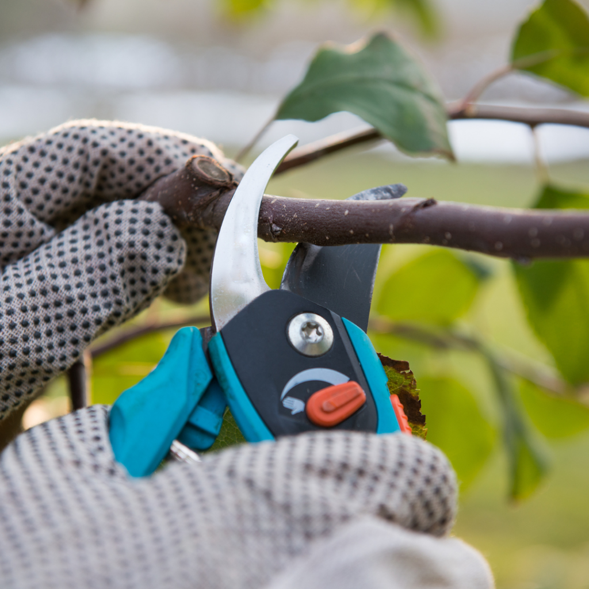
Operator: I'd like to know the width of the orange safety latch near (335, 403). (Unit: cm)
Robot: 1.1
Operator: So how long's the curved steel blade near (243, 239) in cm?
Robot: 6.6
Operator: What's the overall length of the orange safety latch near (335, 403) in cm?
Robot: 1.8
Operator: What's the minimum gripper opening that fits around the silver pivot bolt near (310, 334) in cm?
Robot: 1.5
